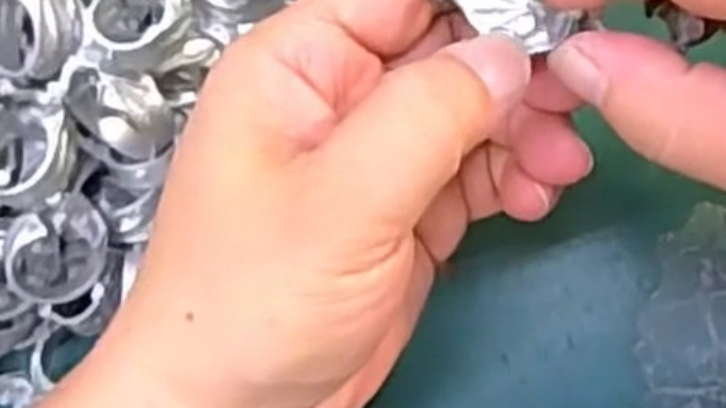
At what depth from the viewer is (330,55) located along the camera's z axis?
0.731 feet

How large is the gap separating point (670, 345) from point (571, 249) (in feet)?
0.128

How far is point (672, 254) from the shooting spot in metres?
0.292

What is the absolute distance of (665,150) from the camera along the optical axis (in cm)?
20.7

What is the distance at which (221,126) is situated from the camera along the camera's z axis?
0.217 metres

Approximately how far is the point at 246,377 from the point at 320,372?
1.4 centimetres

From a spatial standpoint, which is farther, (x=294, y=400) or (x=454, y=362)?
(x=454, y=362)

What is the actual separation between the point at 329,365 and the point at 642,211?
0.124 m

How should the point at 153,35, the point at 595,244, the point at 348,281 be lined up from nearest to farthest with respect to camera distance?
the point at 348,281, the point at 153,35, the point at 595,244

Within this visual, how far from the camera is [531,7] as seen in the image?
0.699ft

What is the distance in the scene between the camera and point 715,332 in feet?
0.938

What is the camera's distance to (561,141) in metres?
0.228

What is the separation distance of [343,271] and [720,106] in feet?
0.263

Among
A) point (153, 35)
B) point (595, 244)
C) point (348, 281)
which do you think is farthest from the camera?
point (595, 244)

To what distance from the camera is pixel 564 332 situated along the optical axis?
295 millimetres

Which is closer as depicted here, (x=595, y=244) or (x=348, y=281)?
(x=348, y=281)

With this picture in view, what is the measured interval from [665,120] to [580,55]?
0.022 m

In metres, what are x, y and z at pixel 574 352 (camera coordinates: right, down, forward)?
(0.059, 0.042, 0.294)

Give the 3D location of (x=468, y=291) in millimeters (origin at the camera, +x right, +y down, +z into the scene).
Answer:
(30, 25, 303)

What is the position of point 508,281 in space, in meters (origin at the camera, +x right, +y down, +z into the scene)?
(0.041, 0.022, 0.301)

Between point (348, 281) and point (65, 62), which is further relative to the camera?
point (65, 62)

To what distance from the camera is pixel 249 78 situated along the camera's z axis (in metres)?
0.218

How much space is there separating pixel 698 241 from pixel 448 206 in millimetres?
84
